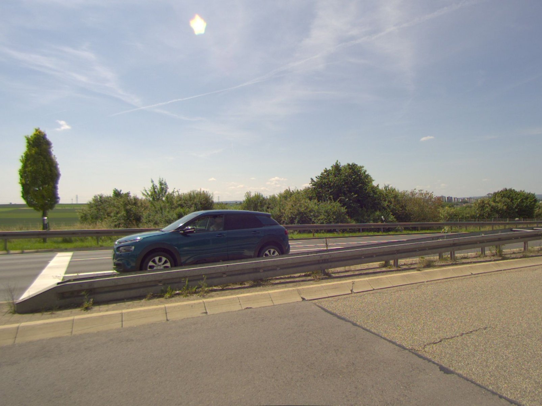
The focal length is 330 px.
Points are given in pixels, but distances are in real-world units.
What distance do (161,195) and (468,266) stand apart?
22.6 m

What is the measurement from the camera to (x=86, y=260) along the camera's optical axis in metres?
10.8

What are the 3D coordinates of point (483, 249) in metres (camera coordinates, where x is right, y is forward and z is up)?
(6.92, 10.40, -1.45)

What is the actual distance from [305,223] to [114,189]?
65.2 feet

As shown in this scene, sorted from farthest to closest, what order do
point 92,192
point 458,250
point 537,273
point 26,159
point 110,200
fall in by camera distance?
1. point 92,192
2. point 110,200
3. point 26,159
4. point 458,250
5. point 537,273

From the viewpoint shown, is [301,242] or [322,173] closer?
[301,242]

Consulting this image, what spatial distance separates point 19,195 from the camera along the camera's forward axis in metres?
18.8

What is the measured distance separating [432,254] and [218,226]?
5.49 m

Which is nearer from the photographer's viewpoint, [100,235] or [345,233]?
[100,235]

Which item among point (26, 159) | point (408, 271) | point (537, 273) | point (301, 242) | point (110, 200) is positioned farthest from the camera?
point (110, 200)

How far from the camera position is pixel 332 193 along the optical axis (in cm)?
2678

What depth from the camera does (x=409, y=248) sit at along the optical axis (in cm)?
744

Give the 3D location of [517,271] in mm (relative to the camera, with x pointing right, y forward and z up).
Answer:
(5766, 7392, -1531)

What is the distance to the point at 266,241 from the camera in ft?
27.7

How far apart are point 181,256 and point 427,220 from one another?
23.5m

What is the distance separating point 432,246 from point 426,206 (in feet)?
80.0

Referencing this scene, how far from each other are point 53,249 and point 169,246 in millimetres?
10267

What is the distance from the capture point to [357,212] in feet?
85.0

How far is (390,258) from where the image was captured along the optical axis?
8.20 meters

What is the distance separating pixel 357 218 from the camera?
25275mm

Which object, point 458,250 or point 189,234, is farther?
point 458,250

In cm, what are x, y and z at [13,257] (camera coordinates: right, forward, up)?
(-878, 1205, -179)

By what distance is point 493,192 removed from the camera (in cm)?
5317
